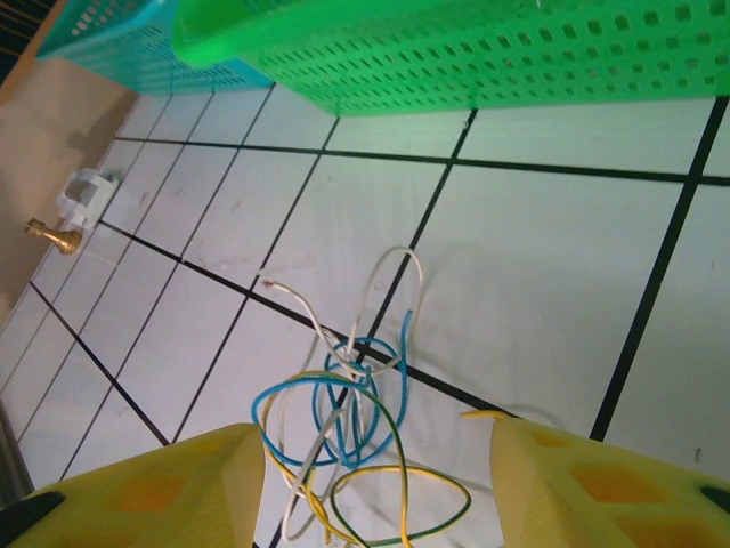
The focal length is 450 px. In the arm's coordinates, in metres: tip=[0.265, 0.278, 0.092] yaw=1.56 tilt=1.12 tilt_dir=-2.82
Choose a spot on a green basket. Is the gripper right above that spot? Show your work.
Green basket: at (356, 56)
Spot straight below the gripper: (509, 484)
Offset right in the picture ≈ -0.012 m
Offset up in the picture ≈ 0.162 m
Picture right, in the arm's axes = (cos(yaw), sin(yaw)) = (cos(1.56), sin(1.56)) = (0.011, 1.000)
Picture up, in the arm's axes = (-sin(yaw), cos(yaw)) = (-1.000, 0.011)
Move = offset right × picture right + offset up × picture up = -0.012 × (0.011, 1.000) + 0.162 × (-1.000, 0.011) = (-0.162, -0.010) m
Goal = tip + move = (0.265, 0.278) + (-0.162, -0.010) = (0.103, 0.268) m
Length of the move = √((-0.162)² + (-0.010)²) = 0.162 m
Lined up (within 0.02 m)? 0.162 ≥ 0.02, so no
